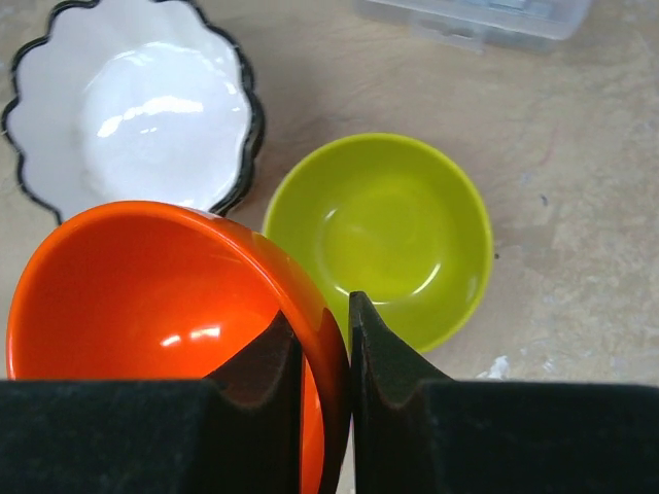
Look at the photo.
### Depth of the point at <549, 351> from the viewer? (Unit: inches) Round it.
11 in

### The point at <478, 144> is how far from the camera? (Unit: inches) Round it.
11 in

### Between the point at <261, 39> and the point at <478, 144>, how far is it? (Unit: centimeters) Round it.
16 cm

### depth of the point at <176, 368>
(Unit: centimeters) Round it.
17 cm

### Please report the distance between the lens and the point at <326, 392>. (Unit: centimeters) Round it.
10 cm

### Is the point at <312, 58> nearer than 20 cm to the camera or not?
No

